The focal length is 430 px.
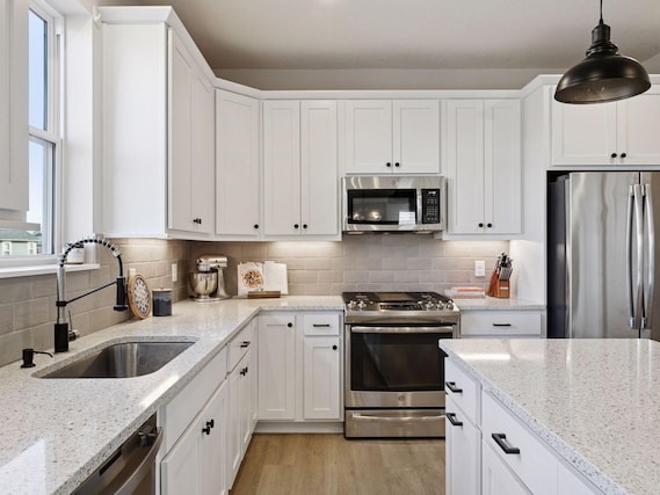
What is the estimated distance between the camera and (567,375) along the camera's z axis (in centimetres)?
133

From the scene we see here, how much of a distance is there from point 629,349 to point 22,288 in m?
2.29

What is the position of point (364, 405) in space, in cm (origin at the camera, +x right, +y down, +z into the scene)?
(24, 108, 297)

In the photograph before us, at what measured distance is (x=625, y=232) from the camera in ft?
9.18

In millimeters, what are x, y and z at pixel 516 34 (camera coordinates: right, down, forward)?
(1310, -1498, 3069)

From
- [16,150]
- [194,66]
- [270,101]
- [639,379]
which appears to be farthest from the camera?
[270,101]

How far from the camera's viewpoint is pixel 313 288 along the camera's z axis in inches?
141

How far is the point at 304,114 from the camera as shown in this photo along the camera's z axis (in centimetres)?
327

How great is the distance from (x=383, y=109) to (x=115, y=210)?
204cm

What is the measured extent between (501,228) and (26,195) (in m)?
3.03

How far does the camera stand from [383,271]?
3617mm

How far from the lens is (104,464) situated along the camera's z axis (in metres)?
0.94

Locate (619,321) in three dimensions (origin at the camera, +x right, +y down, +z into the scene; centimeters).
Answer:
(185, 47, 281)

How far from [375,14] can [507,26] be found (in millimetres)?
925

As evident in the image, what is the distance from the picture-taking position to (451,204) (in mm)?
3299

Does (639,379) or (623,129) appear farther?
(623,129)

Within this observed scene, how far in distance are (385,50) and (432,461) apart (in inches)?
113

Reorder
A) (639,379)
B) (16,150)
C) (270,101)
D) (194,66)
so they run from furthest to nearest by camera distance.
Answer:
1. (270,101)
2. (194,66)
3. (639,379)
4. (16,150)

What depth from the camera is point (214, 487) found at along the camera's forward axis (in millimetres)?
1823

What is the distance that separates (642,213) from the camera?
2798 millimetres

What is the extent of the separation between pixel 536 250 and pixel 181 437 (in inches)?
106

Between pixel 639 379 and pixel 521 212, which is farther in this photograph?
pixel 521 212

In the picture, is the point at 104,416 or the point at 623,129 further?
the point at 623,129
